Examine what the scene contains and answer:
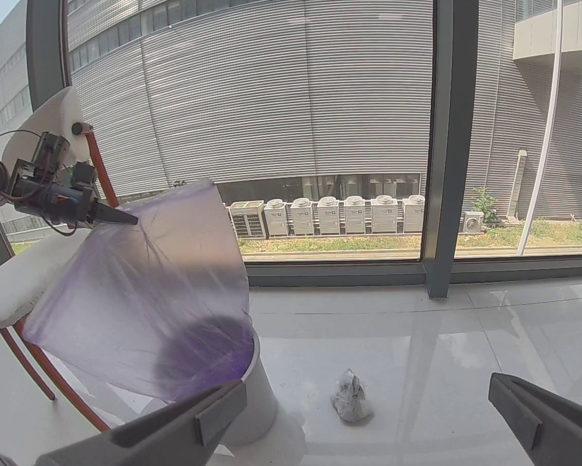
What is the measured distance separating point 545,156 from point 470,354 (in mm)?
735

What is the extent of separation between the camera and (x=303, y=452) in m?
0.484

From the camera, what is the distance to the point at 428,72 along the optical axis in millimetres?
649

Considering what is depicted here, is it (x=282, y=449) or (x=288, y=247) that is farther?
(x=288, y=247)

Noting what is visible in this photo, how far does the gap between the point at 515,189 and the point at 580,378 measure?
2.194ft

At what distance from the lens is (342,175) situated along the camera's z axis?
2.880 ft

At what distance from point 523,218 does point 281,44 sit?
103.6cm

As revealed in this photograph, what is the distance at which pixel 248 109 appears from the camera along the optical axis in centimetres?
85.0

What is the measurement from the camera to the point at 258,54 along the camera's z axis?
758 mm

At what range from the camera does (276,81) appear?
0.785 metres

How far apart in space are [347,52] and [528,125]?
633 millimetres

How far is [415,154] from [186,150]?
31.49 inches

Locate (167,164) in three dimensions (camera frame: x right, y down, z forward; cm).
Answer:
(-48.2, -25.9, 102.5)

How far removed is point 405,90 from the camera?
69.5 cm

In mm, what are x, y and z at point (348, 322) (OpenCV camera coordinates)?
(173, 282, 799)

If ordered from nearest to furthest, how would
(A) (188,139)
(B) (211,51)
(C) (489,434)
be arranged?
(C) (489,434), (B) (211,51), (A) (188,139)

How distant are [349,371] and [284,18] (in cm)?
96.9

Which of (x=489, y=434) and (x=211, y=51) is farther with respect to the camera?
(x=211, y=51)

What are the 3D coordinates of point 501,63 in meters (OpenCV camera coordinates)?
(0.593, -0.542, 0.565)

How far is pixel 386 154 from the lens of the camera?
0.802 meters

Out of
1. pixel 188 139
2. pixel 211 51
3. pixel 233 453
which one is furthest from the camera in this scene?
pixel 188 139

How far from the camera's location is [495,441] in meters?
0.360

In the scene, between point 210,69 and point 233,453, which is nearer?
point 233,453
